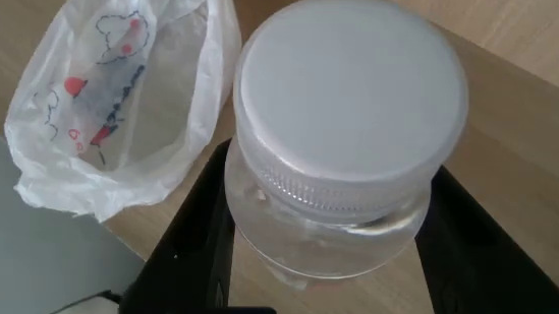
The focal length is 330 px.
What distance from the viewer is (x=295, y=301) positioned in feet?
1.184

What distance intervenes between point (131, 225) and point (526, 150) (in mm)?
495

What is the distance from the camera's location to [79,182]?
1.002ft

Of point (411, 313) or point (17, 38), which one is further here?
point (17, 38)

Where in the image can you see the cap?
(351, 115)

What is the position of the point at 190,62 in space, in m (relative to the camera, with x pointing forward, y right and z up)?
(0.459, -0.120, 0.129)

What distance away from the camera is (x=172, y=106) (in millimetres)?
443

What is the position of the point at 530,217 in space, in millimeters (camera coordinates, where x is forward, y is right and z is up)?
(381, 298, -72)

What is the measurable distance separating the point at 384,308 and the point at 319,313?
7.2cm

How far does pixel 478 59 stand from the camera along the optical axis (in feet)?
1.387

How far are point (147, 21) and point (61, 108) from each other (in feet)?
0.530

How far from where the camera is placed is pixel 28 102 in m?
0.386

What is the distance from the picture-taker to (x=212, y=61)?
0.398 meters

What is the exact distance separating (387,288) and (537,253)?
0.179 m

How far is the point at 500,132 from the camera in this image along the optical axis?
0.414 metres

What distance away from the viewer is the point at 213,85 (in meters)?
0.397
